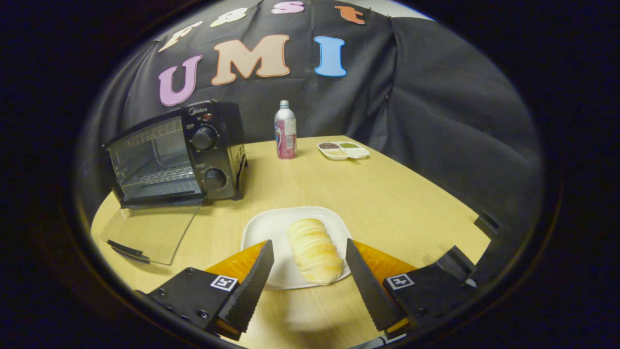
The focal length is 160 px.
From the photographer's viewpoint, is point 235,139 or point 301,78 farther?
point 301,78

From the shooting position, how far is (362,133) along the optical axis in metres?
0.795

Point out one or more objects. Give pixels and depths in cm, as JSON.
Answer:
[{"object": "drink bottle", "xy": [286, 131], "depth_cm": 43.0}, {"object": "white plate", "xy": [264, 233], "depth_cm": 21.0}, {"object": "black toaster oven", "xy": [179, 152], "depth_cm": 33.9}, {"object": "small divided dish", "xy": [345, 150], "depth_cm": 49.9}, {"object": "ridged bread roll", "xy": [313, 249], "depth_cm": 15.9}, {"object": "pale wooden table", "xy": [387, 193], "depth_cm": 32.3}]

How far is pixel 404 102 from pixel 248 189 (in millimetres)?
837

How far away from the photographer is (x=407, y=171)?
0.427 m

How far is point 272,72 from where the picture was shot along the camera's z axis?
0.515m

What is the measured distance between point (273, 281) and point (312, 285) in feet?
0.148

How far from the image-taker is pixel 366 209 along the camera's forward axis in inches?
10.87

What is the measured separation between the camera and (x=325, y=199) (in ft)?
0.990

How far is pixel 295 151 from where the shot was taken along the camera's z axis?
483 millimetres

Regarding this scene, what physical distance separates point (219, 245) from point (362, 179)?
33.8cm

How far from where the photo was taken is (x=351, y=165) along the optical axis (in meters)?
0.441

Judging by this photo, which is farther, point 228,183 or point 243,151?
point 243,151

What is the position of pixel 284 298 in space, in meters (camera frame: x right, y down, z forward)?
(-0.033, 0.148, 0.125)

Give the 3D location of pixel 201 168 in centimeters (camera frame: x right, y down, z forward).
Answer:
(-18.4, -2.3, 21.4)

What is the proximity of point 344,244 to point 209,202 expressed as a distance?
0.265 meters

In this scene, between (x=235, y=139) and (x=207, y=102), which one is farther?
(x=235, y=139)

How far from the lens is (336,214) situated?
0.859 ft
